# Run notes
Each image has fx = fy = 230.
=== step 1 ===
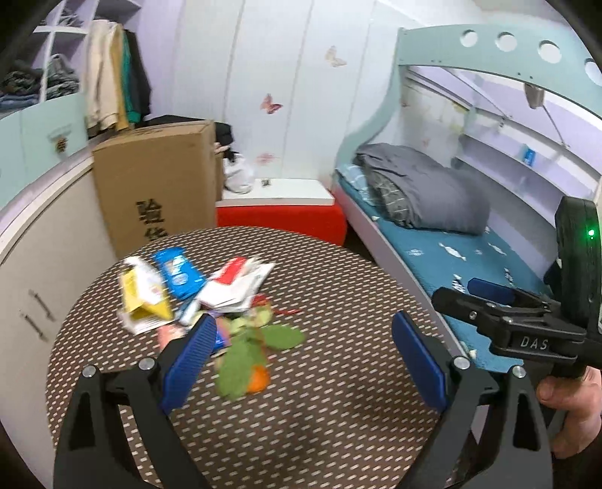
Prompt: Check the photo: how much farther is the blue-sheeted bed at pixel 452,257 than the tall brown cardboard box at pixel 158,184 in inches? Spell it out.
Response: thirteen inches

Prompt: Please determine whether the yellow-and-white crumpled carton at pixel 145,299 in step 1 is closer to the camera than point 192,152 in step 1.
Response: yes

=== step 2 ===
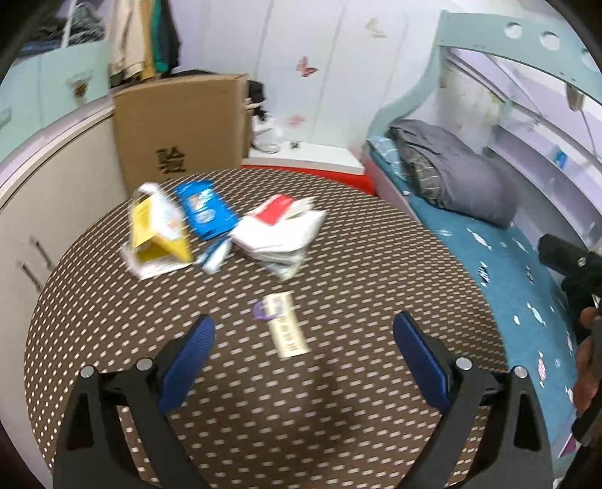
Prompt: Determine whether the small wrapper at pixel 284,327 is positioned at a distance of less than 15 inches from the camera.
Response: yes

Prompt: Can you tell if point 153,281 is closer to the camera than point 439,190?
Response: yes

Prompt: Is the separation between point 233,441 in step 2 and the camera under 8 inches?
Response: yes

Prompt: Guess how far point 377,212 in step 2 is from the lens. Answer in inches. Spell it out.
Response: thirteen inches

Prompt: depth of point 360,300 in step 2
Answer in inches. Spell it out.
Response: nine inches

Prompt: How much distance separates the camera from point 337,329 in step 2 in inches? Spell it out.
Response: seven inches

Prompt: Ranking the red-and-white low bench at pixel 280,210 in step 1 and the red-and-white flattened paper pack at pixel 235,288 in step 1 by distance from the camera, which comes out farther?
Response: the red-and-white low bench

